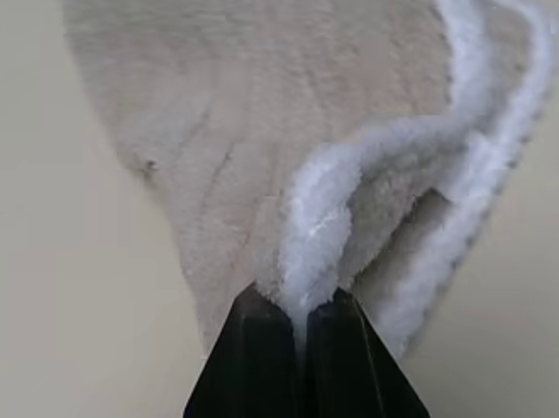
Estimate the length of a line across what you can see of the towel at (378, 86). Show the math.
Actual span ≈ 16.3 cm
Endpoints: (87, 86), (546, 86)
Span in pixels = 546 − 87 = 459 px
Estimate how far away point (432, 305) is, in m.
0.171
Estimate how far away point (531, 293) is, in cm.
17.2
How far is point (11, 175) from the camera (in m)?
0.262
